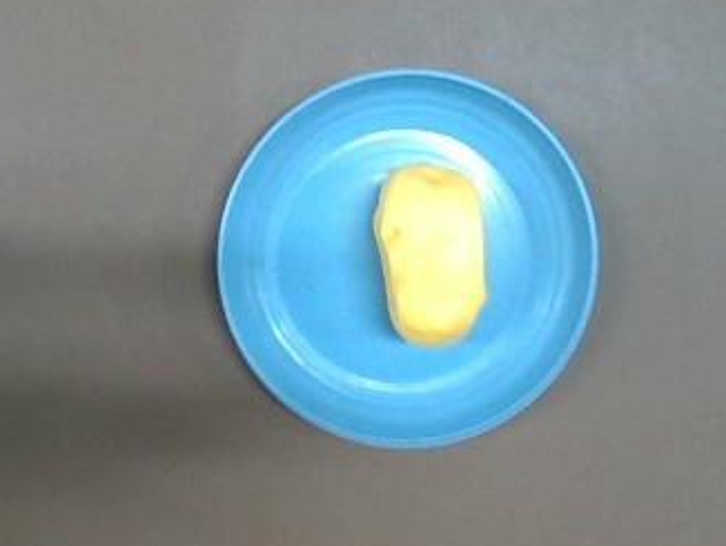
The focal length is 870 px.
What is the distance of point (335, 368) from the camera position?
470 mm

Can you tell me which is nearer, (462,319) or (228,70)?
(462,319)

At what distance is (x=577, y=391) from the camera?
1.573 ft

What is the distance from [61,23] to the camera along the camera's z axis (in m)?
0.454

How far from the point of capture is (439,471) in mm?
484

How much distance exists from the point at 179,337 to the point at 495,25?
0.238 metres

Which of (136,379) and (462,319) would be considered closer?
(462,319)

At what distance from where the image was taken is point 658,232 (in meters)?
0.470

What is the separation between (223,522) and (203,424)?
5.9 cm

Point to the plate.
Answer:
[297, 261]

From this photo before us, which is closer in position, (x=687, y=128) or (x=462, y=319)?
(x=462, y=319)

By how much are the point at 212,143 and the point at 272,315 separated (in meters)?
0.098

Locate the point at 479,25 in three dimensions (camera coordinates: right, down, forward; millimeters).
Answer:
(61, -129, 457)

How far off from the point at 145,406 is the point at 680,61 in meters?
0.343

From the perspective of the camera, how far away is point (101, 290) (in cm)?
47.1

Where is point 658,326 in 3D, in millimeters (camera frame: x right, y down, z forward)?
(160, 29, 476)

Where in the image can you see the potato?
[428,257]

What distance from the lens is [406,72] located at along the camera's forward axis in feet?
1.441

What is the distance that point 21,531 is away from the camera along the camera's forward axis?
486mm
